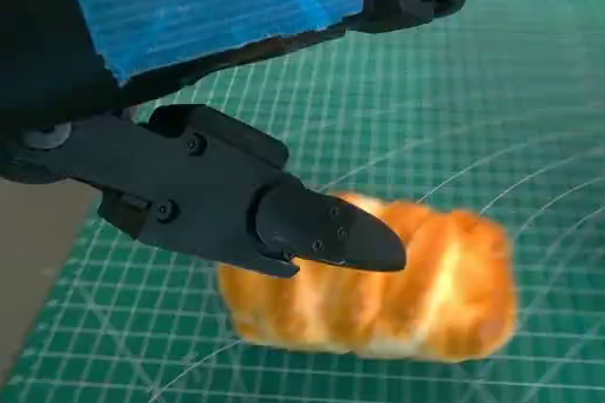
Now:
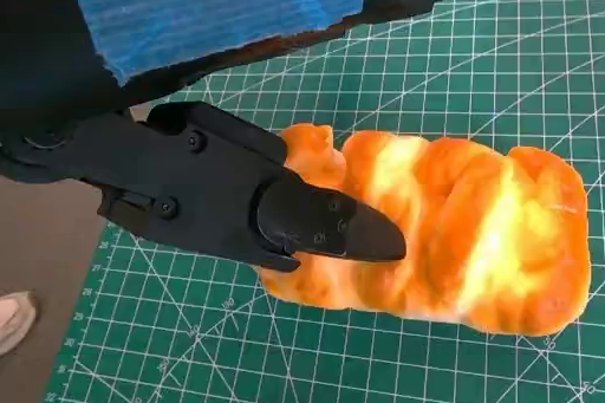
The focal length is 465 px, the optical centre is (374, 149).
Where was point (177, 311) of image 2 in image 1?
[134, 367]
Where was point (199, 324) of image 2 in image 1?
[157, 379]
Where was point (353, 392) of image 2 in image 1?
out of view
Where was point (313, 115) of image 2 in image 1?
hidden
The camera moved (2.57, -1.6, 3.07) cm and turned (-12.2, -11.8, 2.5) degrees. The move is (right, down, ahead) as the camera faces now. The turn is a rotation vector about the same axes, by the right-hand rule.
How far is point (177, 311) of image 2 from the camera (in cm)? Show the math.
Match in image 1: (134, 367)
Lens distortion: small
With the camera's turn undone = (134, 367) rotated by (12.2, 11.8, -2.5) degrees = (263, 251)
Shift in x = 263 − 177 = 86 px
Pixels from centre = 263 − 374 = -111 px
Depth = (focal length × move right − pixels from centre × move ahead) ÷ shift = (465 × 2.57 − (-111) × 3.07) ÷ 86 = (1195.05 − (-340.77)) ÷ 86 = 1535.82 ÷ 86 = 17.9 cm
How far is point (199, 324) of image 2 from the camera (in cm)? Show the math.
Match in image 1: (157, 379)
Lens distortion: small
With the camera's turn undone = (157, 379) rotated by (12.2, 11.8, -2.5) degrees = (283, 261)
Shift in x = 283 − 199 = 84 px
Pixels from centre = 283 − 374 = -91 px
Depth = (focal length × move right − pixels from centre × move ahead) ÷ shift = (465 × 2.57 − (-91) × 3.07) ÷ 84 = (1195.05 − (-279.37)) ÷ 84 = 1474.42 ÷ 84 = 17.6 cm
